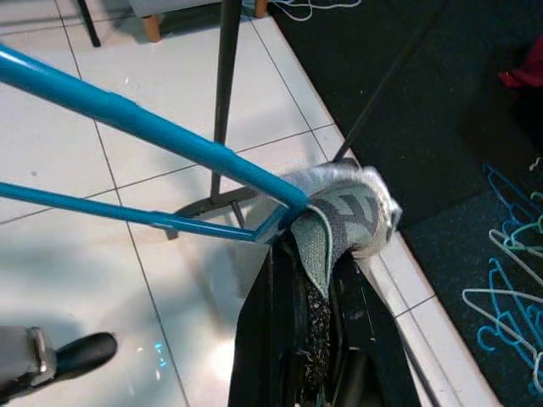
- Say which is nearer to the lens: the point at (140, 307) or the point at (27, 36).
- the point at (140, 307)
- Say which is nearer to the lens: the point at (463, 322) or the point at (199, 206).
- the point at (199, 206)
- Say which is nearer to the lens: the point at (513, 209) or the point at (466, 321).
- the point at (466, 321)
- What is the depth value of the point at (181, 306)?
- 77.6 cm
